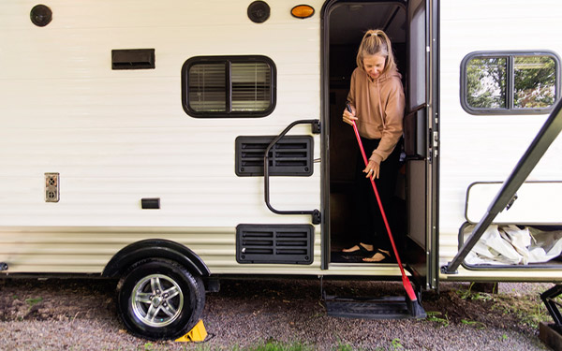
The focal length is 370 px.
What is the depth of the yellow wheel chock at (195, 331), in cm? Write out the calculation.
Opposite edges: (175, 342), (202, 320)
Physical span ≈ 28.2 cm
Span in pixels = √((202 - 175)² + (342 - 320)²) = 35 px
Distance = focal length × physical span / span in pixels = 370 × 28.2 / 35 = 298.1 cm
